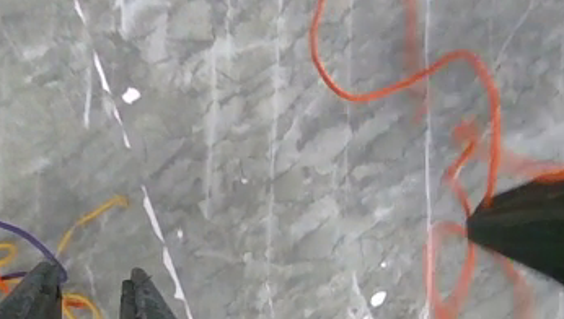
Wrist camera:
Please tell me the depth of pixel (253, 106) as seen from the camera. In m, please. approximately 0.310 m
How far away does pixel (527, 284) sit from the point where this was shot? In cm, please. approximately 36.3 cm
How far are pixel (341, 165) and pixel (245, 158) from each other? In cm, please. approximately 4.5 cm
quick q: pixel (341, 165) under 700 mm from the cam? yep
